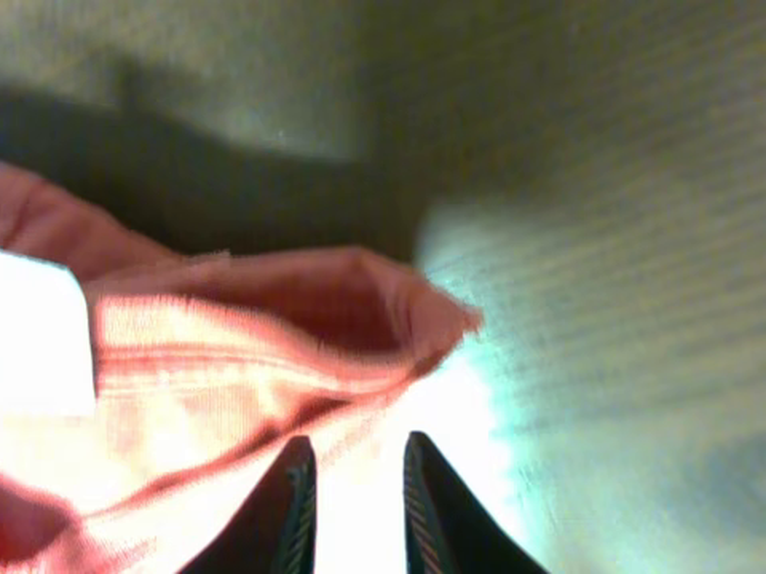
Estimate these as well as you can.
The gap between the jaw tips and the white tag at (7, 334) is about 9 cm.
